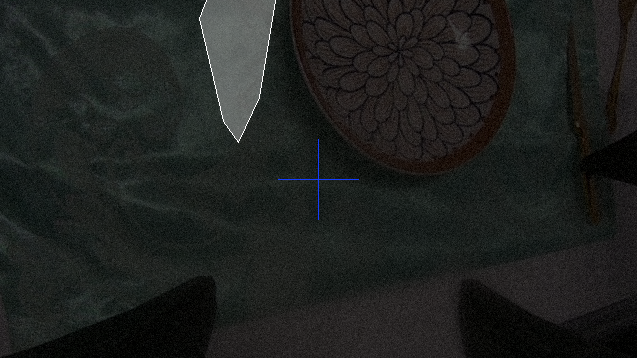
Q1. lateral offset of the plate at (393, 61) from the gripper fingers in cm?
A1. right: 3.8 centimeters

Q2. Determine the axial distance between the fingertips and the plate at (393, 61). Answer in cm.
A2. around 25.5 centimeters

